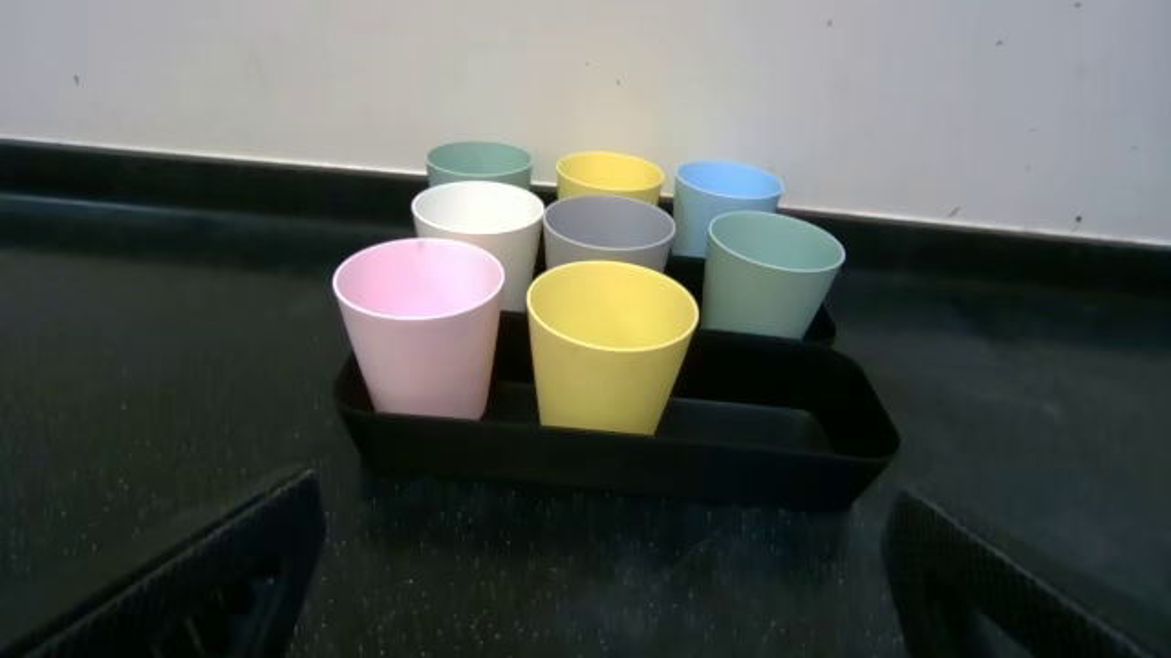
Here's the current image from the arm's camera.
### After a 180-degree roll of the camera about its lens axis, is the pale pink cup at (416, 286) pictured to the right or left of the yellow cup at (612, 311)?
[1] left [2] right
[2]

### A bar sliding in from the right side of the image would reach which one last, the yellow cup at (612, 311) or the pale pink cup at (416, 286)?
[1] the pale pink cup [2] the yellow cup
[1]

